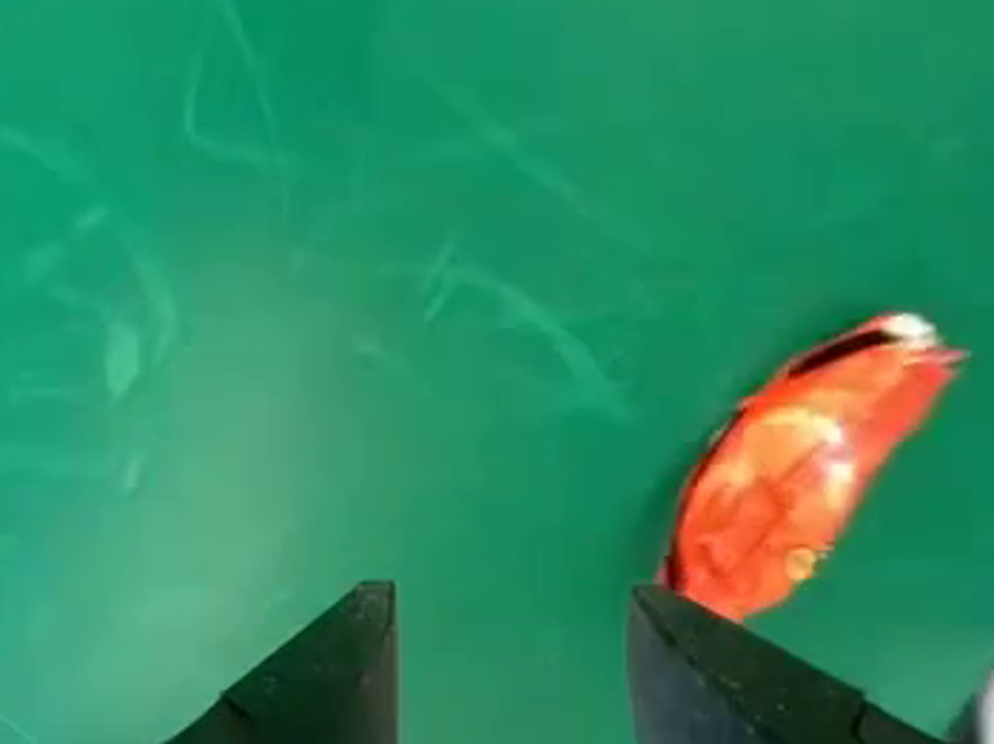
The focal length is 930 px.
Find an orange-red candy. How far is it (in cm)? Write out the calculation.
Location: (801, 466)
Endpoints: (736, 410), (860, 500)
Size in pixels = sqrt((860 - 736)^2 + (500 - 410)^2) = 153 px
Actual size: about 3.1 cm
Depth = focal length * actual size / size in pixels = 930 * 3.1 / 153 = 18.8 cm
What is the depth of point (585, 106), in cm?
16.4
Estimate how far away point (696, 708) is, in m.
0.08
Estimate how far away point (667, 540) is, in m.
0.22
